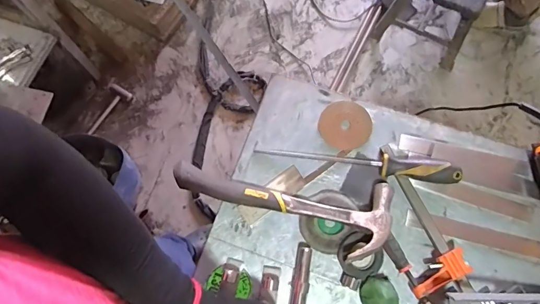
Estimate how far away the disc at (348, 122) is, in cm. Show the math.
Edge pixels: (317, 125), (372, 125)
True size across the view: about 8.7 cm
Size in the image = 372 - 317 = 55 px
Focal length: about 380 px
Distance = focal length * true size / size in the image = 380 * 8.7 / 55 = 60.1 cm
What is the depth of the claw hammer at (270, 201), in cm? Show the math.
Edge pixels: (176, 184), (390, 207)
True size across the view: about 30.7 cm
Size in the image = sqrt((390 - 176)^2 + (207 - 184)^2) = 215 px
Distance = focal length * true size / size in the image = 380 * 30.7 / 215 = 54.3 cm
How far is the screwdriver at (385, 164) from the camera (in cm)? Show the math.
Edge pixels: (253, 150), (462, 171)
True size across the view: about 31.5 cm
Size in the image = sqrt((462 - 253)^2 + (171 - 150)^2) = 210 px
Distance = focal length * true size / size in the image = 380 * 31.5 / 210 = 57.0 cm
